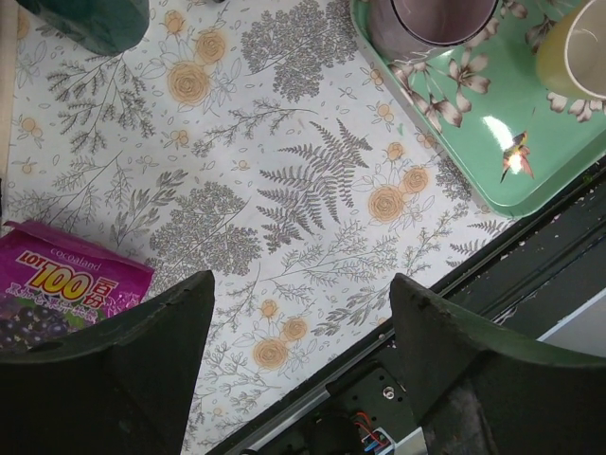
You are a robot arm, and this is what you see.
**Describe the pink mug's position with the gripper's fingertips as the reference point: three values x, y, z in inches, camera axes x right, y down, z forward.**
[3.3, -6.9, 5.3]

